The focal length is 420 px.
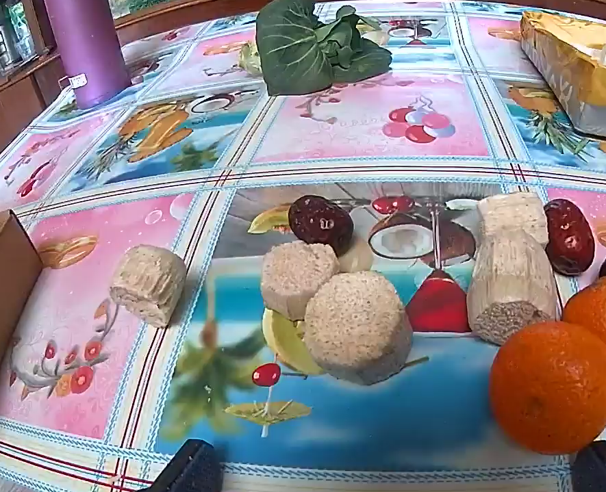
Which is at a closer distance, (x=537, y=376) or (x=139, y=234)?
(x=537, y=376)

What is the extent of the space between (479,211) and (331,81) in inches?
7.48

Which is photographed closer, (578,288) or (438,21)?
(578,288)

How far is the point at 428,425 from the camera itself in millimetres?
109

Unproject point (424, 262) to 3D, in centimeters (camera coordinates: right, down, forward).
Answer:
(4.5, 0.6, 15.4)

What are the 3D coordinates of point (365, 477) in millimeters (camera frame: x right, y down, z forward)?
(15, 63, 102)

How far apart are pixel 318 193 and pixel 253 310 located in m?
0.068

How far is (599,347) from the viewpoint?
0.083 meters

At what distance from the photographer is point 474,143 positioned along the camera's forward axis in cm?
20.8

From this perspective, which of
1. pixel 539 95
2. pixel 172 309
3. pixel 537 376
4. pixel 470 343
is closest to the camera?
pixel 537 376

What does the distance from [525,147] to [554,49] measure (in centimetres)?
9.7

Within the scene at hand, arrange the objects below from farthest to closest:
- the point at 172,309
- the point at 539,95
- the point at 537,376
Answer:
the point at 539,95 → the point at 172,309 → the point at 537,376

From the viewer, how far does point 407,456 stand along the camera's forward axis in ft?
0.339

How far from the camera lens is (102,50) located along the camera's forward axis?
369 millimetres

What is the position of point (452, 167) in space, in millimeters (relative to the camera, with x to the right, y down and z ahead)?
(71, -40, 194)

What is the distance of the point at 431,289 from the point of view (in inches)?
5.68

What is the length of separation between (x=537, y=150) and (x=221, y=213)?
16.6cm

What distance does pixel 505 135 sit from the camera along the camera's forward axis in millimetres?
213

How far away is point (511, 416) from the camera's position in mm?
88

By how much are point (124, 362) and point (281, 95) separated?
0.708ft

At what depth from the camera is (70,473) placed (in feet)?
0.383

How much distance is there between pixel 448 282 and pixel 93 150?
0.922ft

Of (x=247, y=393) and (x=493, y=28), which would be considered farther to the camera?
(x=493, y=28)
